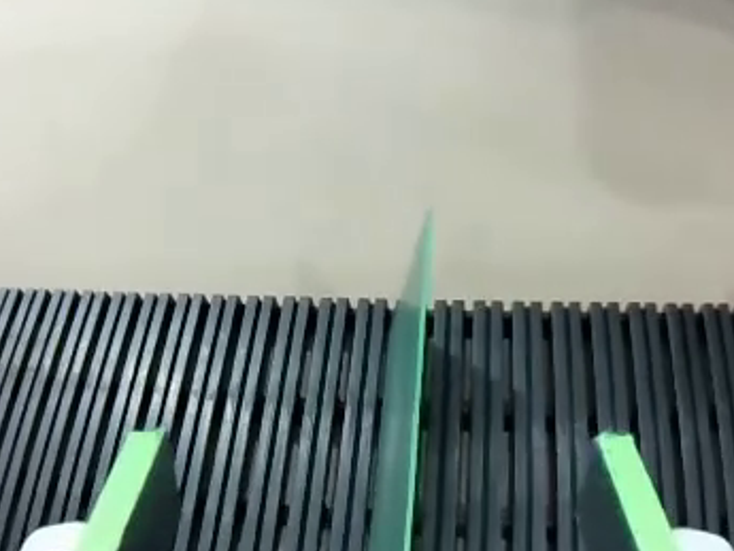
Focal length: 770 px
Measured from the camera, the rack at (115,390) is 308 millimeters away.
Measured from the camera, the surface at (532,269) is 341 millimeters away.
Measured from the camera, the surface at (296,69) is 437 millimeters away.
